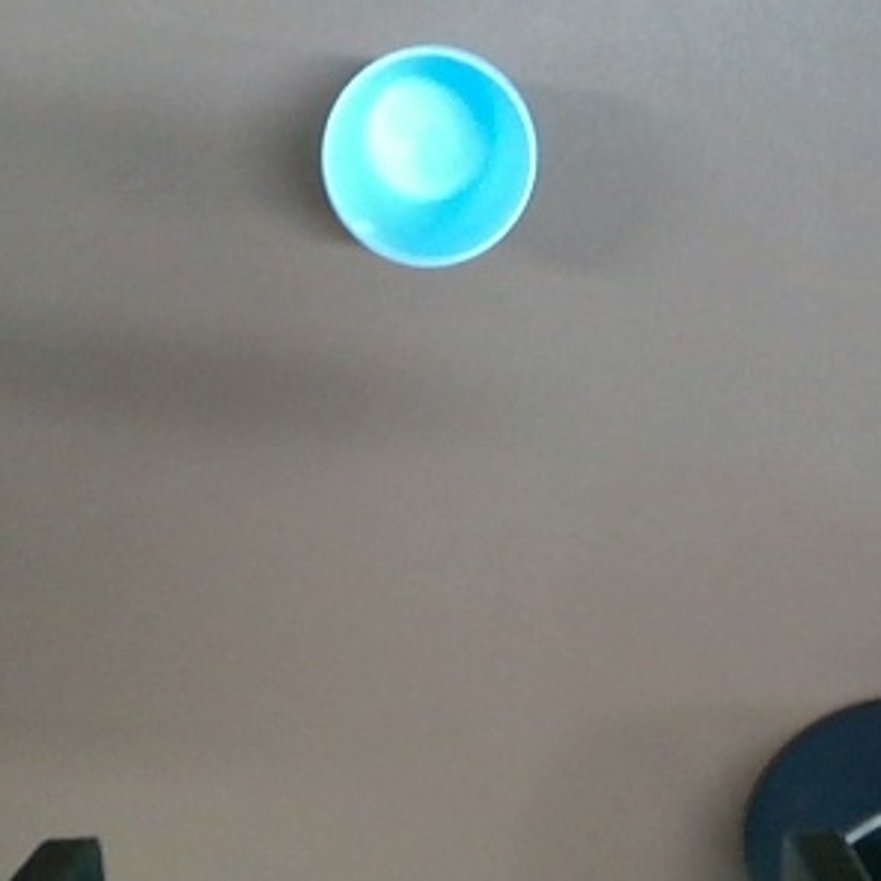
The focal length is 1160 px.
Q: Do you know how wide the blue cup at pixel <430, 153> is? (Unit: cm) Digits only.
A: 8.3
Q: I want to know how far the blue cup at pixel <430, 153> is from the camera. (Unit: cm) Digits only.
A: 47.6
